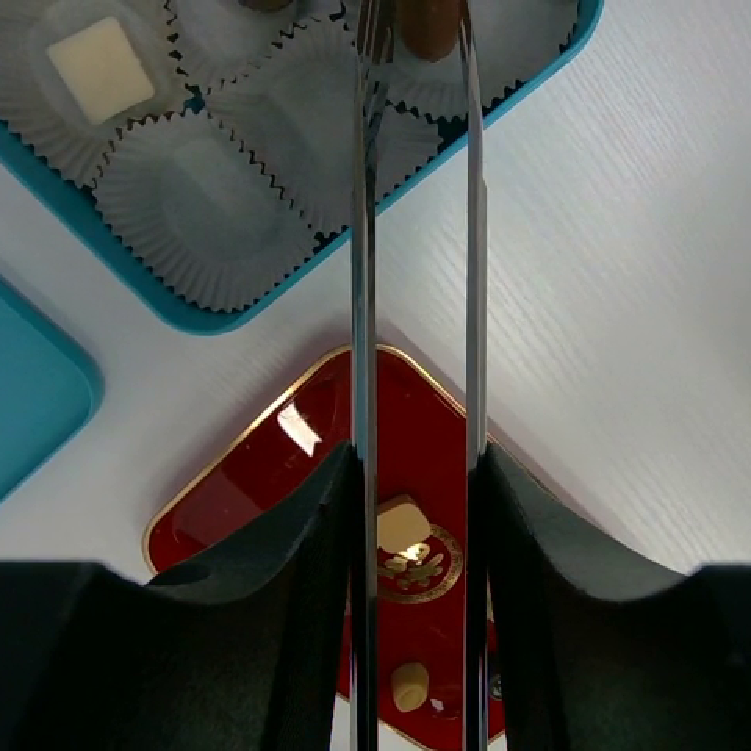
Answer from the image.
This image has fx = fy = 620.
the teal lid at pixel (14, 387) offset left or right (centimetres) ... left 18.3
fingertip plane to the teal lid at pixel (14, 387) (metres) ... 0.092
